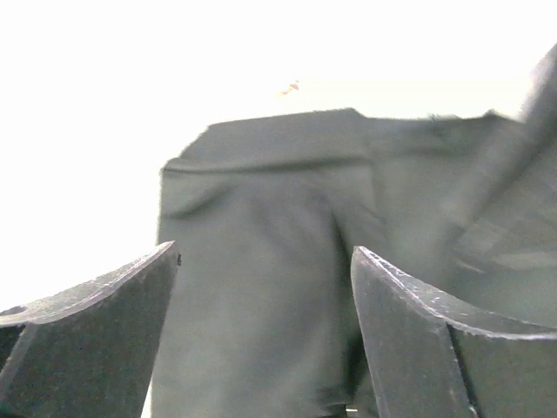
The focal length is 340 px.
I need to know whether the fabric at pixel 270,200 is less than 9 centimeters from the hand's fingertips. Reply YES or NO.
NO

